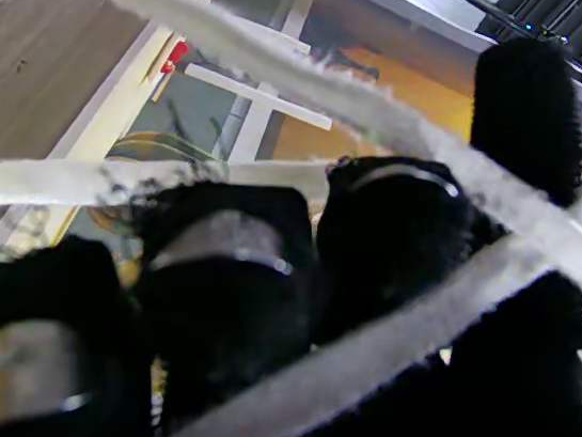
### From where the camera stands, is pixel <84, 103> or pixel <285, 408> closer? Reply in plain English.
That's pixel <285, 408>.

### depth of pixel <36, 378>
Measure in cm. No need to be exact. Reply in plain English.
7 cm from the camera.

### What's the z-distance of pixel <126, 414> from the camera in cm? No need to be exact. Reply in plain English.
8 cm from the camera.

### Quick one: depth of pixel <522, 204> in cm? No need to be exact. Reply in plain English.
9 cm from the camera.

